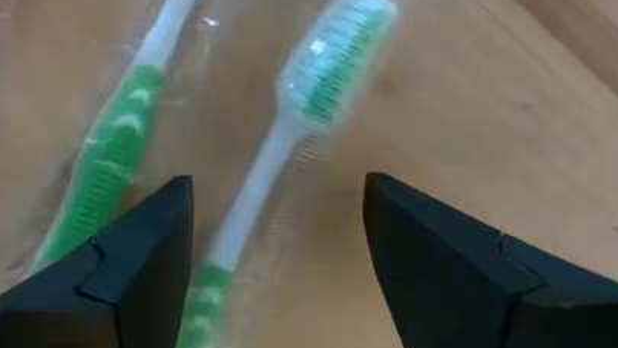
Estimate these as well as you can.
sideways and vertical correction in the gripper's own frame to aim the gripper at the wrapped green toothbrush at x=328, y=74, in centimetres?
0.8 cm to the right / 2.6 cm up
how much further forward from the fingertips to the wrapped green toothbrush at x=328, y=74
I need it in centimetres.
About 0.7 cm
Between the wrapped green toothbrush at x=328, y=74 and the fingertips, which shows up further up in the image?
The wrapped green toothbrush at x=328, y=74
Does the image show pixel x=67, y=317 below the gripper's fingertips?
Yes
